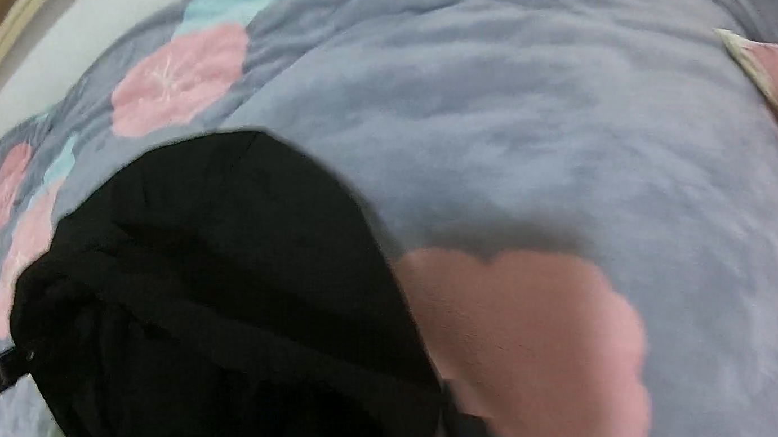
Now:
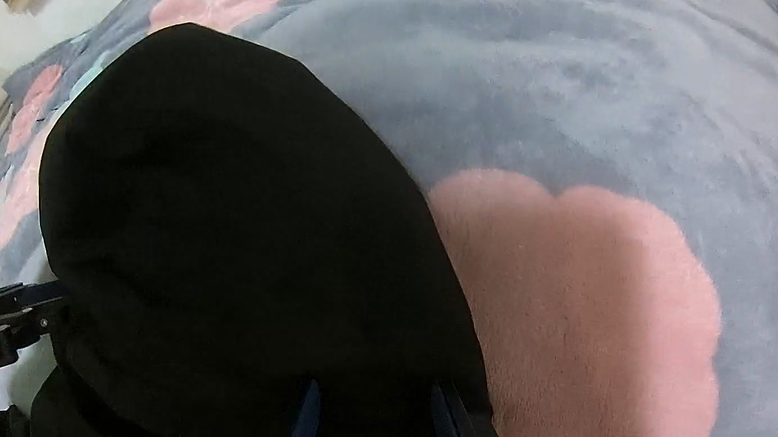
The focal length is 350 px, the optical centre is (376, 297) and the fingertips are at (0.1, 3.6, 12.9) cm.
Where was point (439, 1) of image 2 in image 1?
[376, 82]
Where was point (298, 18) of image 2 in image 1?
[252, 107]
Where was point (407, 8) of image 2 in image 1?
[348, 93]
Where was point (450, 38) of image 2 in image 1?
[389, 121]
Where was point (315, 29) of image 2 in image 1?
[269, 120]
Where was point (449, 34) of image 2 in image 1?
[388, 116]
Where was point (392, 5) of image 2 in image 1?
[335, 91]
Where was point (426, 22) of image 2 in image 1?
[366, 106]
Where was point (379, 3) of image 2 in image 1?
[323, 89]
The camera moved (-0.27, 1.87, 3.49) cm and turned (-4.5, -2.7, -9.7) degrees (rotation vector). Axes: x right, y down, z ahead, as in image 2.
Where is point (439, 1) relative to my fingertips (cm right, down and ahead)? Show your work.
Match in image 1: (376, 82)
Lens distortion: too large to triangulate
Estimated depth ≈ 13.6 cm
Right of the camera ≈ 3.4 cm
Down from the camera ≈ -16.0 cm
From the fingertips = (right, down, depth) - fingertips = (3.4, -16.0, 13.6) - (0.1, 3.6, 12.9) = (3.3, -19.6, 0.7) cm
Between the fingers? no
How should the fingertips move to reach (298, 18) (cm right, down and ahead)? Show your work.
Match in image 1: (252, 107)
Lens distortion: too large to triangulate
Estimated depth ≈ 17.2 cm
Right of the camera ≈ -5.2 cm
Down from the camera ≈ -18.5 cm
From the fingertips = (right, down, depth) - fingertips = (-5.2, -18.5, 17.2) - (0.1, 3.6, 12.9) = (-5.3, -22.1, 4.3) cm
Between the fingers? no
